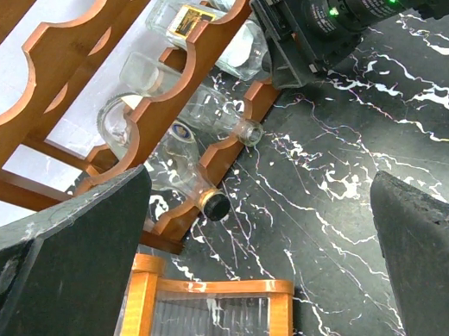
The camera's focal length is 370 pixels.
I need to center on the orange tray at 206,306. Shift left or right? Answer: left
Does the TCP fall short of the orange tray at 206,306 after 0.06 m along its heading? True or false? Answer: False
